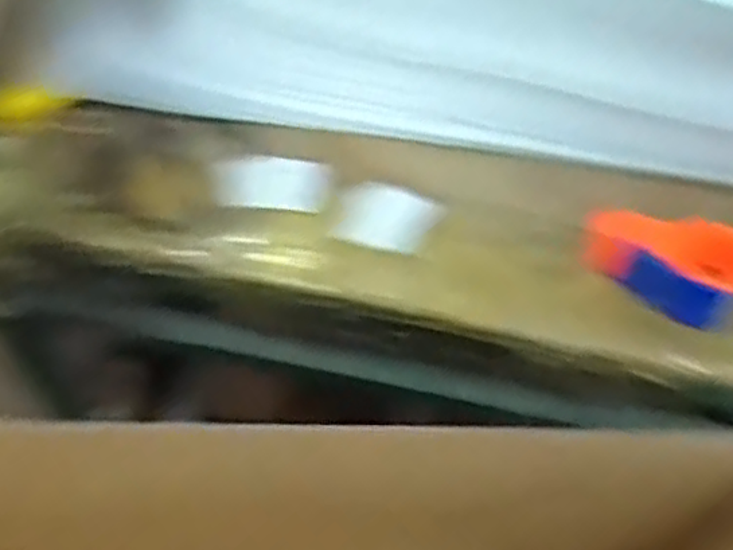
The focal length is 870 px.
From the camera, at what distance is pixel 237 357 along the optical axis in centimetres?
111.2

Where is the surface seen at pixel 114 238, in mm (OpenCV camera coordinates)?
(-258, -37, 896)

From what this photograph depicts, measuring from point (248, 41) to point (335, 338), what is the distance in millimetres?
355

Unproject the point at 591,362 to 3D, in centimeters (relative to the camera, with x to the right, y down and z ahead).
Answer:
(22.1, 8.6, 85.1)

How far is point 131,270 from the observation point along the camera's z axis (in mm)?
965

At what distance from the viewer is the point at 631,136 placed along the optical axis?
1.012m

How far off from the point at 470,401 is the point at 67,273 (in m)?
0.492

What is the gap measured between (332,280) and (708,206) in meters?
0.431

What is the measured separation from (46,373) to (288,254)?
54.4cm

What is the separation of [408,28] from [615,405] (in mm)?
611

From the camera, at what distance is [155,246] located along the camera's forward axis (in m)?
0.905

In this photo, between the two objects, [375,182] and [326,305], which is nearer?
[326,305]

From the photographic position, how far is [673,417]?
0.913 metres

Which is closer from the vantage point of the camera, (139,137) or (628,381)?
(628,381)

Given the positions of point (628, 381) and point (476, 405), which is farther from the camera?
point (476, 405)

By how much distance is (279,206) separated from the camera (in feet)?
3.254

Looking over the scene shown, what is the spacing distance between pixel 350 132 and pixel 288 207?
0.390ft

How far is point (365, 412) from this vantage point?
109.5cm

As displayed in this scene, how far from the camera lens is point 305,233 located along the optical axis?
3.234 ft

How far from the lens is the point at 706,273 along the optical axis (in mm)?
907

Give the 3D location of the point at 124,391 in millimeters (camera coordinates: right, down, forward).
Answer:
(-403, 195, 1454)
